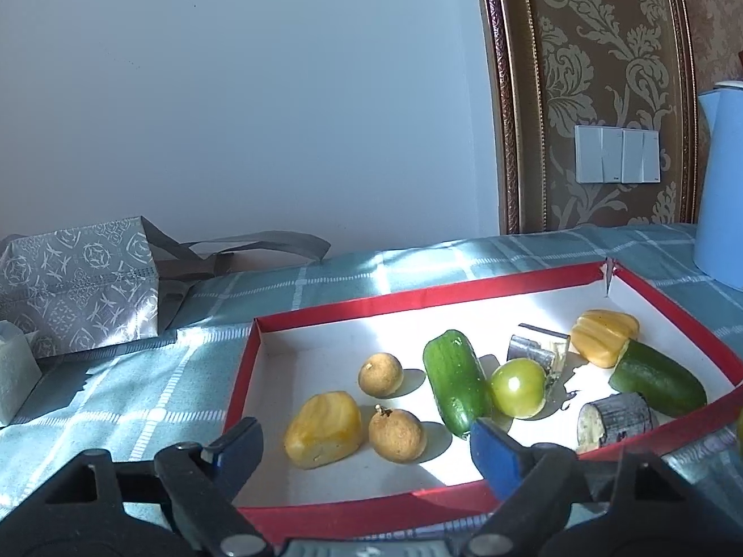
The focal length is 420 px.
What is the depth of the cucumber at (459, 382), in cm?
24.1
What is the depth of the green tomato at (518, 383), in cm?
23.1
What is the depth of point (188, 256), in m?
0.466
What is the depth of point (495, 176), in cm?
56.1
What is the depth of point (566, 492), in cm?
7.4
